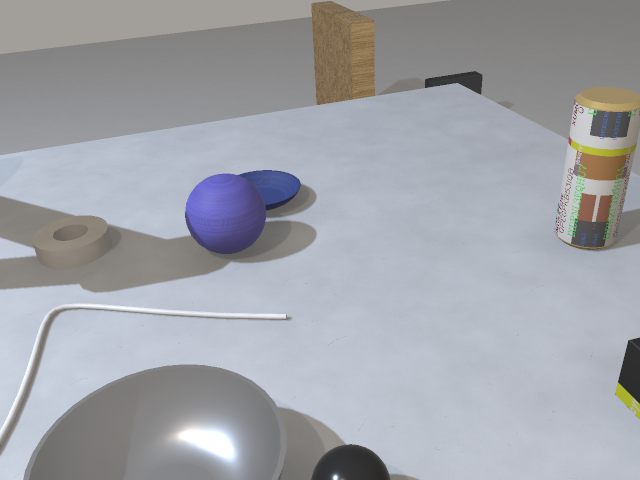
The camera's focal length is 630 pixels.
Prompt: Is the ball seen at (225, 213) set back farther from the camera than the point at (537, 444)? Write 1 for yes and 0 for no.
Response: 1

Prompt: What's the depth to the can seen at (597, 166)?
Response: 20.6 in.

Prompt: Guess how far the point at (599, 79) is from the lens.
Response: 126.4 in.

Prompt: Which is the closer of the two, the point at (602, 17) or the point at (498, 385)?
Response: The point at (498, 385).

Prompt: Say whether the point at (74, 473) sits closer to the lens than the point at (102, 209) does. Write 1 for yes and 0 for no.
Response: 1

